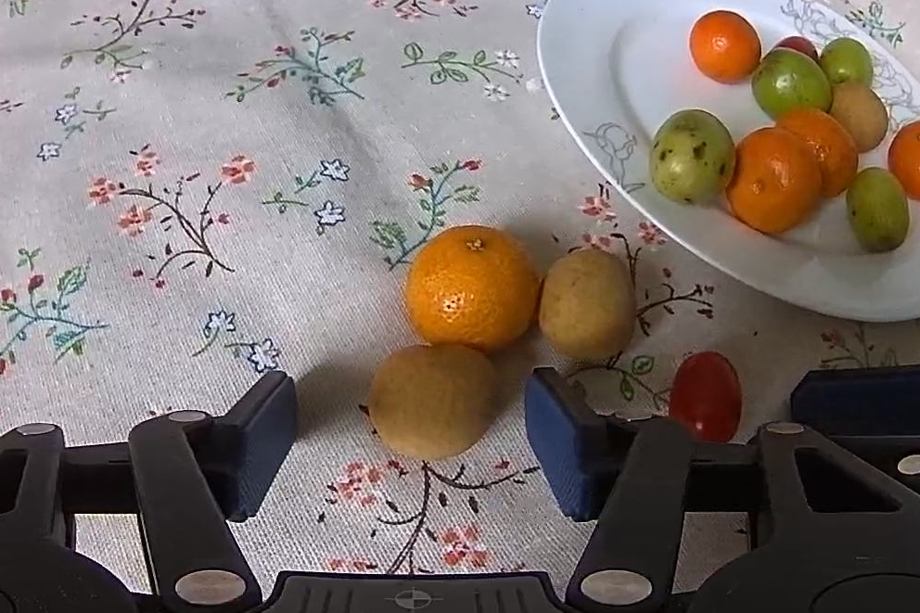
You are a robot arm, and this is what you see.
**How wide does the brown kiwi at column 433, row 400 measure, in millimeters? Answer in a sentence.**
The brown kiwi at column 433, row 400 is roughly 30 mm across.

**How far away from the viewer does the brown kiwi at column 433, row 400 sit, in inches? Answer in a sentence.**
Seen from the camera, the brown kiwi at column 433, row 400 lies at a depth of 5.9 in.

